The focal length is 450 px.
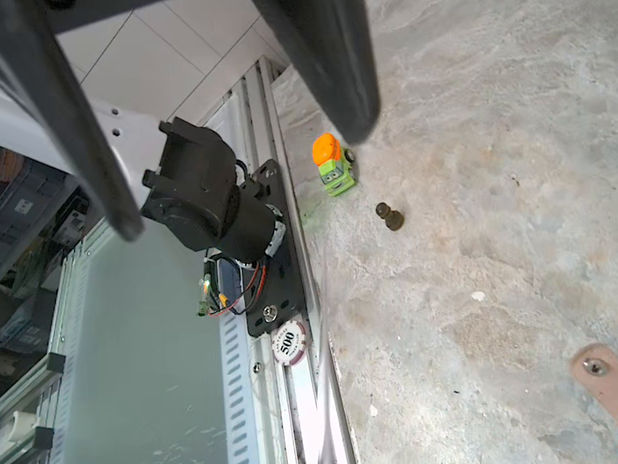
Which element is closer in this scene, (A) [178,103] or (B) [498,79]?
(B) [498,79]

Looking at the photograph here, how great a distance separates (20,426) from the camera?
2.324 feet

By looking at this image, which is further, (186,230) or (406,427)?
(186,230)

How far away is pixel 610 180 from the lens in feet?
0.949

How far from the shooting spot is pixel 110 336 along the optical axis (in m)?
0.662

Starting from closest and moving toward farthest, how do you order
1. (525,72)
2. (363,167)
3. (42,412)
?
(525,72), (363,167), (42,412)

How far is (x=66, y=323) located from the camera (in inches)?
31.29

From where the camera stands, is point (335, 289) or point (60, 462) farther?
point (60, 462)

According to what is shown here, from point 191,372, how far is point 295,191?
8.71 inches

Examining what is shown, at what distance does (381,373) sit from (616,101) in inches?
9.51

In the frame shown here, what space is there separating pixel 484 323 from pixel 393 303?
7.7cm

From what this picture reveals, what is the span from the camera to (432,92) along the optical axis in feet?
1.402

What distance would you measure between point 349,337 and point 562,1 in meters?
0.307

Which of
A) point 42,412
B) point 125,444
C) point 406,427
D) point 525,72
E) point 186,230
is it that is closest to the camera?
point 406,427

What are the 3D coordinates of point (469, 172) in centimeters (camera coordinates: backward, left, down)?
(-36.5, -12.9, -4.3)

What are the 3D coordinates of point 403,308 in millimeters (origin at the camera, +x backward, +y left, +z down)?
(-354, -75, 58)

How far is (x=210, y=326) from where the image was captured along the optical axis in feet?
1.666

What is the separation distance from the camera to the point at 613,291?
261 millimetres

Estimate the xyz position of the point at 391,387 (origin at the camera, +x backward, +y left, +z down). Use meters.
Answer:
(-0.332, -0.062, 0.111)

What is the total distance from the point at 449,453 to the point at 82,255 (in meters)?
0.802

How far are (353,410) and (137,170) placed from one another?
10.15 inches

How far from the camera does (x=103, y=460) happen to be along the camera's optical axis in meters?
0.545

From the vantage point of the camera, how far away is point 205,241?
1.392 ft
